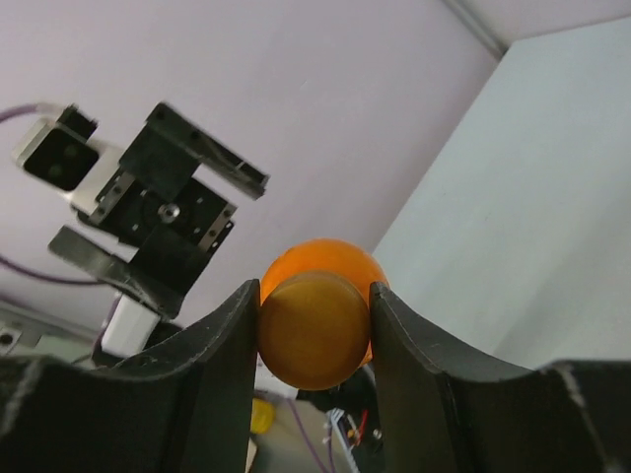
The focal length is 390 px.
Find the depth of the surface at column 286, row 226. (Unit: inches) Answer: I'd say 35.0 inches.
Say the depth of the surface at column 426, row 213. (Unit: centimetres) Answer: It's about 80.7 centimetres away.
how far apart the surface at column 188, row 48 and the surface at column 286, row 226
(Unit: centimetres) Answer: roughly 40.6 centimetres
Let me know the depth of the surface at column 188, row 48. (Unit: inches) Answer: The camera is 28.3 inches from the surface at column 188, row 48.
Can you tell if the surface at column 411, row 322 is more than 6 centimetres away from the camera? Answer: yes
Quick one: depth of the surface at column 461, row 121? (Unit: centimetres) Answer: Close to 86.0 centimetres.
